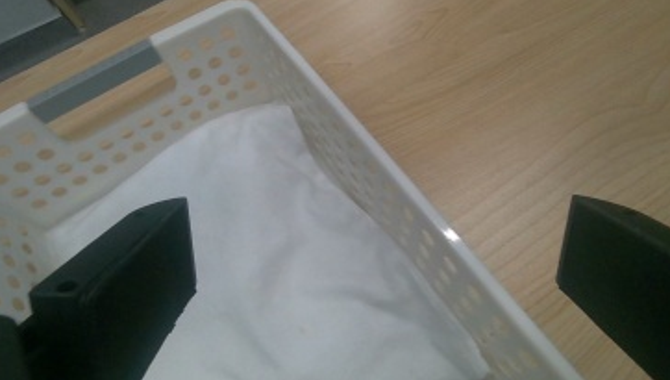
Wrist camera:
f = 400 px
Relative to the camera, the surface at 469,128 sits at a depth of 0.28 m.
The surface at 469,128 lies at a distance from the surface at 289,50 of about 0.14 m.
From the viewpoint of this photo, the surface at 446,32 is 0.33 m away.
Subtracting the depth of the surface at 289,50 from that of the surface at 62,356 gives -0.16 m.
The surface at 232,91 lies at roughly 0.29 m from the camera.
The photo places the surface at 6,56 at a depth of 1.23 m.
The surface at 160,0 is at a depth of 1.33 m.
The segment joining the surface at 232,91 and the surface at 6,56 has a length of 1.39 m.
